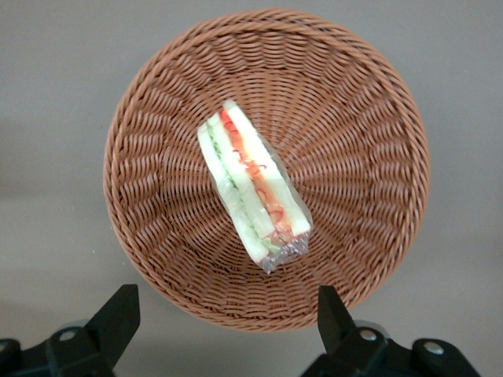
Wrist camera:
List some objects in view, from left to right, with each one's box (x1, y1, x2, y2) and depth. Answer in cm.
brown wicker basket: [104, 9, 429, 331]; 30.5 cm
wrapped sandwich: [197, 101, 312, 273]; 20.9 cm

